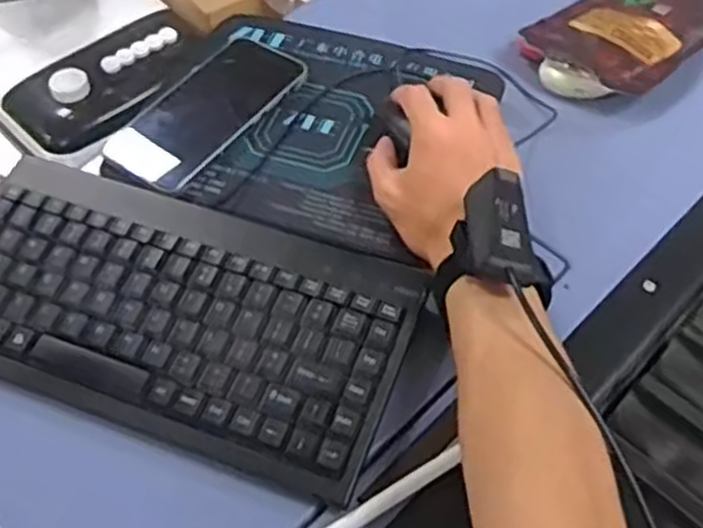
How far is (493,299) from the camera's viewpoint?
421 mm

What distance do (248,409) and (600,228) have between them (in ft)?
0.874

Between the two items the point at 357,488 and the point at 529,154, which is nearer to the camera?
the point at 357,488

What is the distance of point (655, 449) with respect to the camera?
0.450 metres

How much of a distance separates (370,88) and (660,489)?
343mm

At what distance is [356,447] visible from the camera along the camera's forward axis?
1.392 ft

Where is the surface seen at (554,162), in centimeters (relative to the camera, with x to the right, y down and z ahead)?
(14.7, -7.4, 56.8)

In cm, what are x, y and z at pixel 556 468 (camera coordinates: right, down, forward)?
(8.0, 8.0, 31.3)

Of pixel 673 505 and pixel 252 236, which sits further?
pixel 252 236

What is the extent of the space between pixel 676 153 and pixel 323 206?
26.3cm

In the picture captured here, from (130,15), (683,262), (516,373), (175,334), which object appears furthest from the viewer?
(130,15)

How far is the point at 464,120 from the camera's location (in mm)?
497

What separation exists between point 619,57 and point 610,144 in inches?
3.34

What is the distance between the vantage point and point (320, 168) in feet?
1.859

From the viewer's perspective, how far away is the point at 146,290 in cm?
47.7

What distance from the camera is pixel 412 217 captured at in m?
0.498

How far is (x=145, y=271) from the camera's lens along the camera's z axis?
48.4cm

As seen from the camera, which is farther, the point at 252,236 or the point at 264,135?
the point at 264,135

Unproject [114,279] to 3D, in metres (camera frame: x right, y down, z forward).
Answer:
(-0.145, 0.009, 0.482)

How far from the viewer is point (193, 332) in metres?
0.463

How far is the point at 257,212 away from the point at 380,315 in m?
0.126

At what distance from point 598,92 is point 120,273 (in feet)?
1.303

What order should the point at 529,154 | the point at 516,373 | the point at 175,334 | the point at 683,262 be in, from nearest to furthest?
1. the point at 516,373
2. the point at 175,334
3. the point at 683,262
4. the point at 529,154
